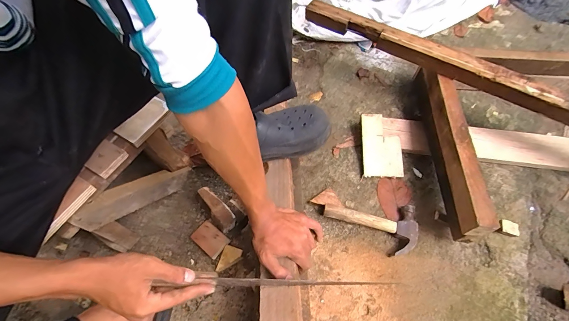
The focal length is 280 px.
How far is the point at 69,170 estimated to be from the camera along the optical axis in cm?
38.4

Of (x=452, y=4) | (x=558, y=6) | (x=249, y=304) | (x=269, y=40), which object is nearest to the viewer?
(x=269, y=40)

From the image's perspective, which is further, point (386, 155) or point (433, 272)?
point (386, 155)

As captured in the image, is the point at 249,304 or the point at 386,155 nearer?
the point at 249,304

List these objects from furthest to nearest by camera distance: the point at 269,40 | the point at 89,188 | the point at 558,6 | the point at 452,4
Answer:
1. the point at 558,6
2. the point at 452,4
3. the point at 89,188
4. the point at 269,40

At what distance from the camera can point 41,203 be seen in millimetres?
380

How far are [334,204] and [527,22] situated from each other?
3.558ft

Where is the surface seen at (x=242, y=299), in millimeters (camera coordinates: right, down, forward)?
(-91, 300, 607)

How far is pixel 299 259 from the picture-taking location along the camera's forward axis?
17.95 inches

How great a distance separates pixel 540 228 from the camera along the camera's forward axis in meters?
0.686

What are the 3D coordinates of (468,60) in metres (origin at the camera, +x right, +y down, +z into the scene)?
(0.464, -0.251, 0.705)

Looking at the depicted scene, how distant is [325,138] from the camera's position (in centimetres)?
59.0

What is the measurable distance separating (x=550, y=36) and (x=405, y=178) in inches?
34.52

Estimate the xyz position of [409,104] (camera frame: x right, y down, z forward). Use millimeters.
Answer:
(375, -168, 839)

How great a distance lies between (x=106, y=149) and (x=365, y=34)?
27.42 inches

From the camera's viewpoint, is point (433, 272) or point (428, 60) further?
point (428, 60)

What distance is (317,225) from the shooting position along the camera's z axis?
509 mm

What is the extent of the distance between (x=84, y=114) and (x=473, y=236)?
716 millimetres

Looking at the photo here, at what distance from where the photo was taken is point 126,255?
1.131 ft

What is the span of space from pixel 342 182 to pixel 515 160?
476mm

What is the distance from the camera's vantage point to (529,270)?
0.657 m

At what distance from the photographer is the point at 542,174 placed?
2.419ft

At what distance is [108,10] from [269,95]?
0.896ft
